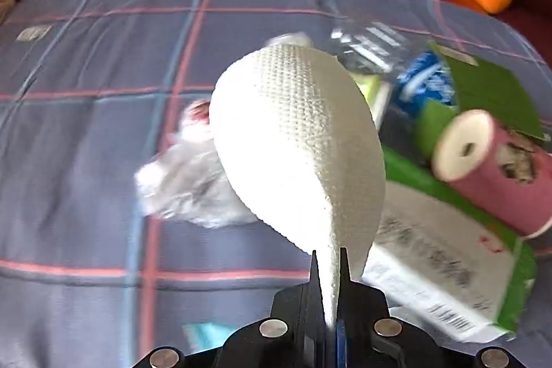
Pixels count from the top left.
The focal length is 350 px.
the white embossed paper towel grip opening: 2.2 inches
